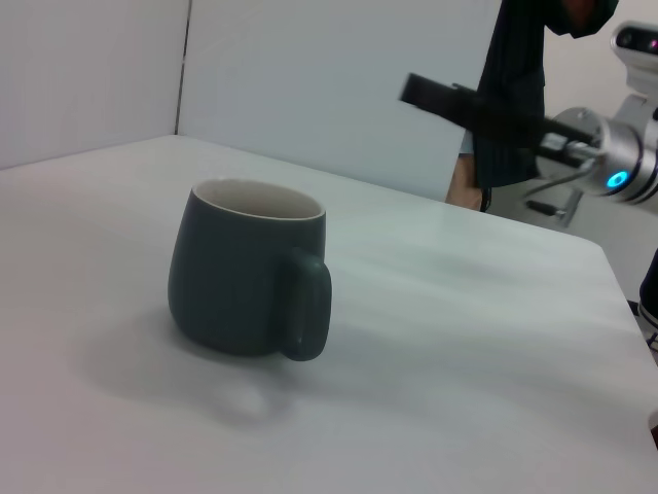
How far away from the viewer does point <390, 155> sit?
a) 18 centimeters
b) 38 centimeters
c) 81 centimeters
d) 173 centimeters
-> c
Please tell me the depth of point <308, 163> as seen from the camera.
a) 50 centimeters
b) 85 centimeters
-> b
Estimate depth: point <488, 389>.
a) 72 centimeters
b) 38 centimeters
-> b
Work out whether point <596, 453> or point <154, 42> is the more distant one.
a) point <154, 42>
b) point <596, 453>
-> a
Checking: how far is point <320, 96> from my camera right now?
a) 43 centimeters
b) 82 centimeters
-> b
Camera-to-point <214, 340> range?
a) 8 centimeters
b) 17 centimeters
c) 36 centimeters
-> c
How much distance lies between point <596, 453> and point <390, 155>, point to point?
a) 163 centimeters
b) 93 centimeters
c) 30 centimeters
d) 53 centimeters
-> d
